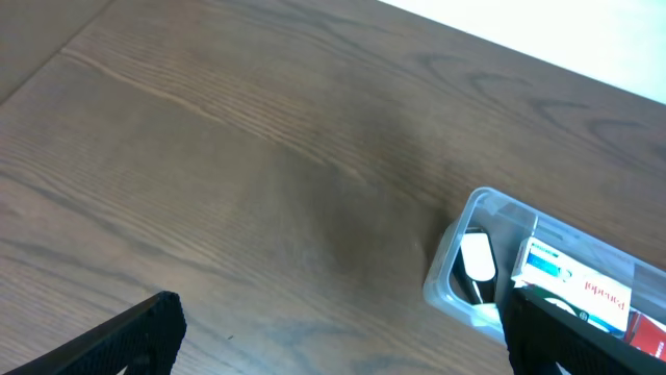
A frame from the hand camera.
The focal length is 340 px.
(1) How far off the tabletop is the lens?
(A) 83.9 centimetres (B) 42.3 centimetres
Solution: (B) 42.3 centimetres
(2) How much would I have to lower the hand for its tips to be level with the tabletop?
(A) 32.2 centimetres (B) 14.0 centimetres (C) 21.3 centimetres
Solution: (A) 32.2 centimetres
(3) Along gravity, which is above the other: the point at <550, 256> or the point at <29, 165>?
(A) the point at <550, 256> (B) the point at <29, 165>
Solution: (A) the point at <550, 256>
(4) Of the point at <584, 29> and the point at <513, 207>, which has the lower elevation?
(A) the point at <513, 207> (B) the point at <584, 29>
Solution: (B) the point at <584, 29>
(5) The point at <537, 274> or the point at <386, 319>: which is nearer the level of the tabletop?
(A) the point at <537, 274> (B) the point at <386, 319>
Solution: (B) the point at <386, 319>
